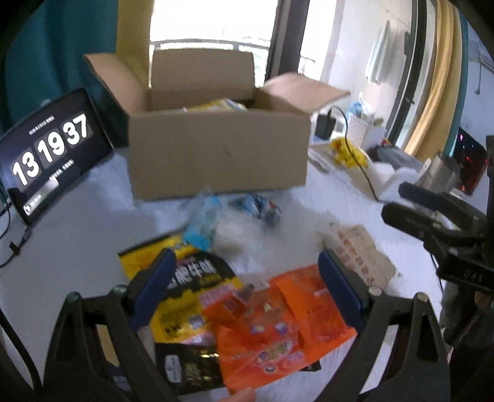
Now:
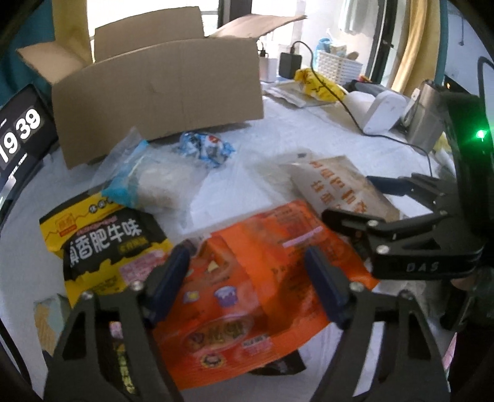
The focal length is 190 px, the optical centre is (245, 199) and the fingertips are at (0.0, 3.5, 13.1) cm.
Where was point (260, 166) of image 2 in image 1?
[300, 228]
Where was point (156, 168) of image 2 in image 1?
[231, 224]
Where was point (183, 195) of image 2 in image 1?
[247, 246]
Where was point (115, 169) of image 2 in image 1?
[190, 216]
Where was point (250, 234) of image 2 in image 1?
[294, 283]
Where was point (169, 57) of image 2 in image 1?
[244, 125]
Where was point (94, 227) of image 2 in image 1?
[176, 264]
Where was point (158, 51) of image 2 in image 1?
[235, 118]
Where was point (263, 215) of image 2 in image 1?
[302, 270]
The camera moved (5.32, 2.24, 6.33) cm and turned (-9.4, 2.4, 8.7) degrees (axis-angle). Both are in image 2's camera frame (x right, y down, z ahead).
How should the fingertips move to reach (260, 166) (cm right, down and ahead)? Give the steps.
Match in image 1: (300, 228)
Lens distortion: too large to triangulate
Depth by eye: about 20.8 cm
Right of the camera = (x - centre x) * depth / focal length = (260 - 245) * 20.8 / 190 = 1.6 cm
Down from the camera = (y - centre y) * depth / focal length = (166 - 199) * 20.8 / 190 = -3.6 cm
Offset = (right, down, depth) - fingertips = (1.6, -3.6, 20.8) - (0.0, 3.5, 13.1) = (1.6, -7.1, 7.7) cm
Would the fingertips close on that exact spot? no
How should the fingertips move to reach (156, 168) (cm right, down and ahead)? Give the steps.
Match in image 1: (231, 224)
Lens distortion: too large to triangulate
Depth by eye: about 15.2 cm
Right of the camera: about -7.7 cm
Down from the camera: about -2.7 cm
Offset = (right, down, depth) - fingertips = (-7.7, -2.7, 15.2) - (0.0, 3.5, 13.1) = (-7.7, -6.2, 2.1) cm
Would the fingertips close on that exact spot? no
